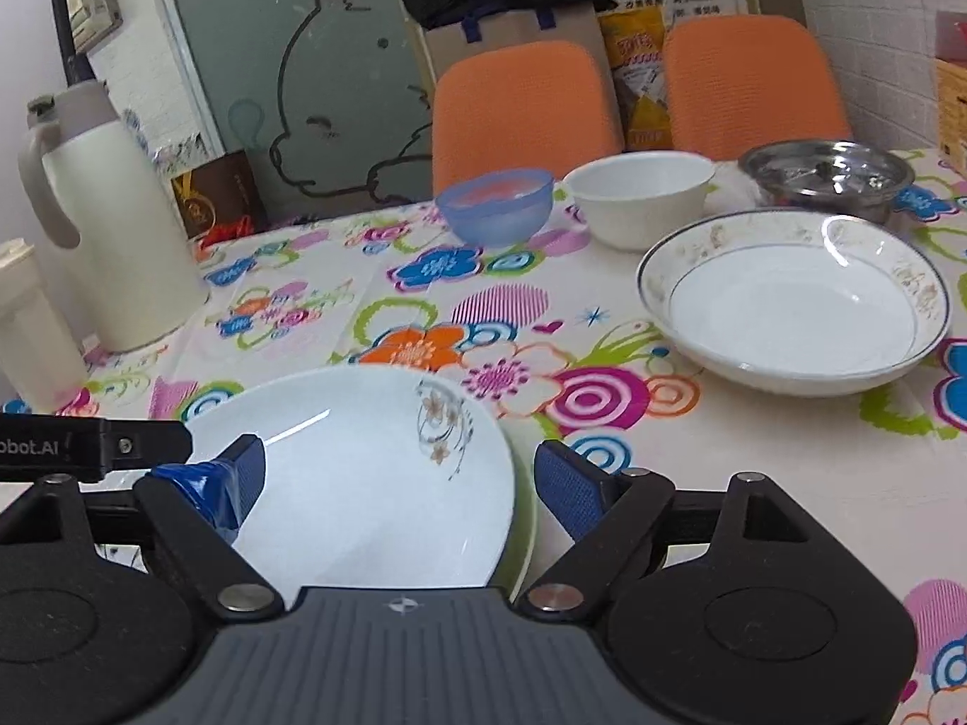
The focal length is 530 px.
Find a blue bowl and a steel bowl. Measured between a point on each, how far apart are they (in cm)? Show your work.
Blue bowl: pixel (493, 206), depth ≈ 37.3 cm
Steel bowl: pixel (830, 171), depth ≈ 29.5 cm
Gap across the image ≈ 26.3 cm
Depth gap = 37.3 − 29.5 = 7.8 cm
Straight-line distance = √(gap across the image² + depth gap²) = √(26.3² + 7.8²) = 27.4 cm
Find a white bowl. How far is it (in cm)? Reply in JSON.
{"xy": [639, 200], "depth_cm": 29.9}
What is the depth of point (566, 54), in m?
0.82
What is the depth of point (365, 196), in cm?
168.8
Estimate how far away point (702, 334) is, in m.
0.24
